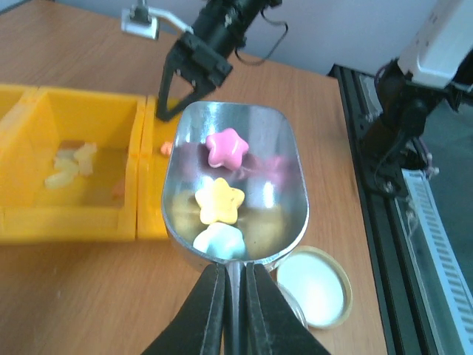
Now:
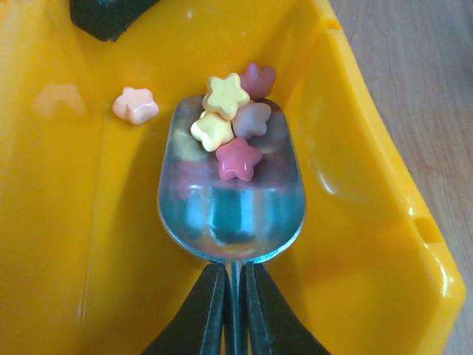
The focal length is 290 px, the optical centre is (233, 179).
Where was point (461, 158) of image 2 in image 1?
[318, 170]
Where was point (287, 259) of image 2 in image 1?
hidden
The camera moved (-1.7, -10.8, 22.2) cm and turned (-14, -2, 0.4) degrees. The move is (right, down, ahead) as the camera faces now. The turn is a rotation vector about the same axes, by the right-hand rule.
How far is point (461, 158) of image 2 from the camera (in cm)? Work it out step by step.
Same point in image 1: (318, 170)
Lens distortion: small
With the camera's turn undone = (318, 170) rotated by (14, 2, -0.4) degrees = (332, 96)
Disparity in x = 332 − 461 = -129 px
Pixels from centre = 332 − 233 = 99 px
Depth = (focal length × move right − pixels from centre × move ahead) / disparity = (290 × (-1.7) − 99 × 22.2) / (-129) = (-493 − 2197.8) / (-129) = -2690.8 / (-129) = 20.9 cm
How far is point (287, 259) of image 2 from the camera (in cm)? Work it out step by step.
Same point in image 1: hidden, so can't triangulate
Depth by eye ≈ 14.4 cm
